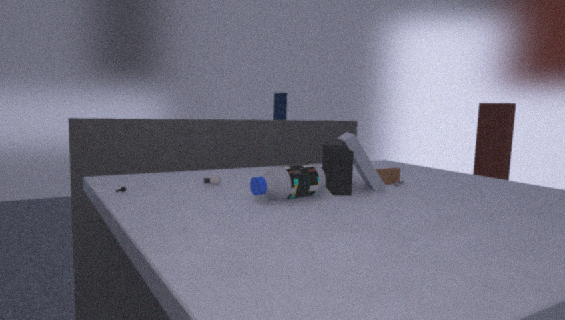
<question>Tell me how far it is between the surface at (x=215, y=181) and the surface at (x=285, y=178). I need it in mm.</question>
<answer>191</answer>
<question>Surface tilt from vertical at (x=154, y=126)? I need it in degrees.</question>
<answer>0</answer>
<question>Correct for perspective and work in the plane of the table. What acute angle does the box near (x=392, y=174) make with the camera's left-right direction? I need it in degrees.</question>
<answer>32</answer>
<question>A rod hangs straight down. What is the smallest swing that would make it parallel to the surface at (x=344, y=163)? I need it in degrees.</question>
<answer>0</answer>
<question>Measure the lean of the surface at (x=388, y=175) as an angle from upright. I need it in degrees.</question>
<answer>0</answer>
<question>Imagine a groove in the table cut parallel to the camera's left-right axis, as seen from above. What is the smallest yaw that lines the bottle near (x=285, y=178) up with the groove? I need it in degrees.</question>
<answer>38</answer>
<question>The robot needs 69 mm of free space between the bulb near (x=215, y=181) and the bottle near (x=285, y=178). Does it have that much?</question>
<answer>yes</answer>
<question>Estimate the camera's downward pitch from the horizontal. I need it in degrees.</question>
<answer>7</answer>
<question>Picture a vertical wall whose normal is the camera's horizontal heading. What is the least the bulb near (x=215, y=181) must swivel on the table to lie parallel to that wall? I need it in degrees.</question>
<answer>21</answer>
